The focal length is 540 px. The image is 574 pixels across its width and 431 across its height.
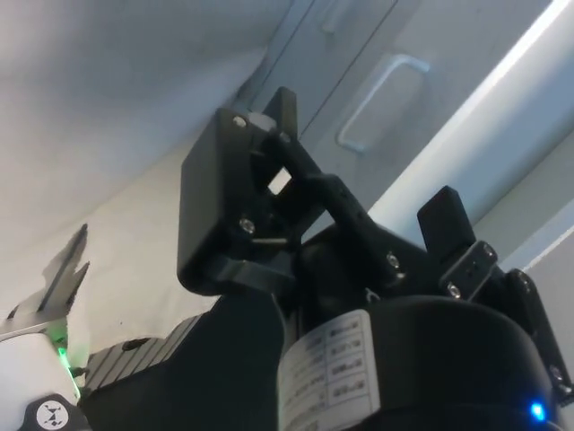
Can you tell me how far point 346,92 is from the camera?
541mm

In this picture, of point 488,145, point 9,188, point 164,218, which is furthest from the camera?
point 164,218

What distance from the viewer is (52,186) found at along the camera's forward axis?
0.539 metres

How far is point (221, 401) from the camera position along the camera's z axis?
1206 mm

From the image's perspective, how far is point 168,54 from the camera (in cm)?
50.8

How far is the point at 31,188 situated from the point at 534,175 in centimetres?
45.2

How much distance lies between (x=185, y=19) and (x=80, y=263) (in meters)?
0.328

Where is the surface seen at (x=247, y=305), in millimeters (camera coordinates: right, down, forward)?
(-97, 187, 1270)

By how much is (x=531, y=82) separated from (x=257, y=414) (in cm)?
97.7

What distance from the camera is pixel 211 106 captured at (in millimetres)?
574

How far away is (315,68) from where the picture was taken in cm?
55.9

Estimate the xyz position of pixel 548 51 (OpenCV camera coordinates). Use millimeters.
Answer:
(200, -133, 423)

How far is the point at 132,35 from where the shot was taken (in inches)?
18.37

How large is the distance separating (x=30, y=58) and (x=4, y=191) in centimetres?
14.4

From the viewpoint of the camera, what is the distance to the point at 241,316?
4.200 feet

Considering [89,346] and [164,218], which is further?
[89,346]

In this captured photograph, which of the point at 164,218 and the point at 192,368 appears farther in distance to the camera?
the point at 192,368

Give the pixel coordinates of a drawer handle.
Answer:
(367,100)
